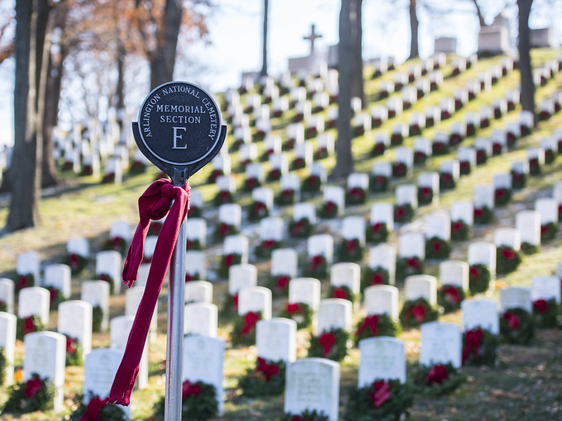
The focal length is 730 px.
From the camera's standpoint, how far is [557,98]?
2011cm

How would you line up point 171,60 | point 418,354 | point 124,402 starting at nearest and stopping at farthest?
point 124,402, point 418,354, point 171,60

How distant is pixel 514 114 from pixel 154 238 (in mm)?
11936

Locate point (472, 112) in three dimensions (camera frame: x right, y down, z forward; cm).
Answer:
(513, -263, 1956)

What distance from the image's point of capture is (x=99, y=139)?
20780mm

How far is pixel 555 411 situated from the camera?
6.06 meters

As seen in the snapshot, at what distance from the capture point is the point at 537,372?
7.19m

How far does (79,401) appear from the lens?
636 centimetres

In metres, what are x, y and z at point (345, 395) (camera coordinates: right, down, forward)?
(0.62, 1.77, 6.96)

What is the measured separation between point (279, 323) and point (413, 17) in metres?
26.2

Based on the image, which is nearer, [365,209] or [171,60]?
[365,209]

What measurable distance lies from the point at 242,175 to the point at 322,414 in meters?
11.5

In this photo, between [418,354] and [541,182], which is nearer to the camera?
[418,354]

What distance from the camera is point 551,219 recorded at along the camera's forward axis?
11747 millimetres

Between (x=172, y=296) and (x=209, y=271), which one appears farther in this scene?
(x=209, y=271)

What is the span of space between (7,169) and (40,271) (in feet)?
22.0

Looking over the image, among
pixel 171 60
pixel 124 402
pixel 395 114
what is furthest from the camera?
pixel 395 114

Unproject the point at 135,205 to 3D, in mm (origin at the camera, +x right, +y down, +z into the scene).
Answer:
(-3152, -116, 15803)

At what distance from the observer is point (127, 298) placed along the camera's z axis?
9280 mm

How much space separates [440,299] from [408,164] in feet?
21.7

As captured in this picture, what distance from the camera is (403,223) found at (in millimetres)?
13015

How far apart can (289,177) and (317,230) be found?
2.18m

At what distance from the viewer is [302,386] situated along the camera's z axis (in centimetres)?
605
